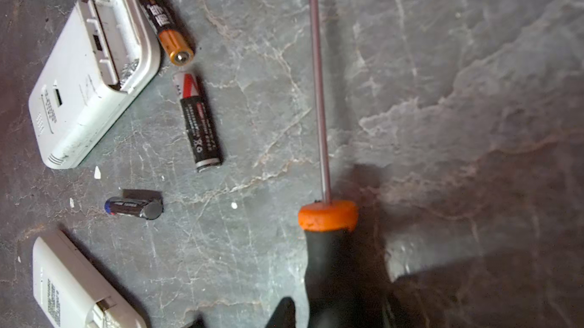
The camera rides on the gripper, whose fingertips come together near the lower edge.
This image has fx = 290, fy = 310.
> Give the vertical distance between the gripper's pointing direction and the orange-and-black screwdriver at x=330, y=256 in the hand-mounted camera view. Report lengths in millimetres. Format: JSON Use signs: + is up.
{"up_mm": 21}
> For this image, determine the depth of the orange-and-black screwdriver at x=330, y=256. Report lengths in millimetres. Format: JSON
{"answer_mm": 87}
